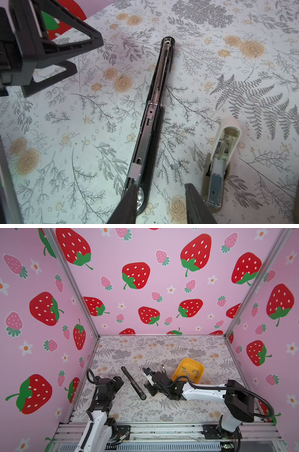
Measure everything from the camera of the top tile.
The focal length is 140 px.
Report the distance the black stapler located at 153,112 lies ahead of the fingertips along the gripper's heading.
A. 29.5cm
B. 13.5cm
B

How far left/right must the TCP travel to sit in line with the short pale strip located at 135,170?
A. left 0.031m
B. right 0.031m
A

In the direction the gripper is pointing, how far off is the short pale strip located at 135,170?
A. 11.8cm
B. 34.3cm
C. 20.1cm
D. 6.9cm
D

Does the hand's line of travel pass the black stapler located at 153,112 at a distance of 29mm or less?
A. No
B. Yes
B

